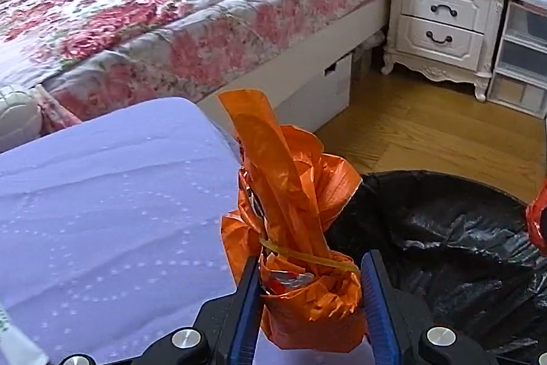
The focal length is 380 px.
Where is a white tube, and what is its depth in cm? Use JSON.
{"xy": [23, 355], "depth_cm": 13.9}
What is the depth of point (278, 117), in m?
1.175
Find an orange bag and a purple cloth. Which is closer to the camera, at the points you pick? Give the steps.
Orange bag: at (301, 186), depth ~ 12.1 cm
Purple cloth: at (91, 228), depth ~ 22.0 cm
Depths: 12.1 < 22.0
Answer: orange bag
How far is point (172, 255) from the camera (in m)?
0.206
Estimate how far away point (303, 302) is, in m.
0.108
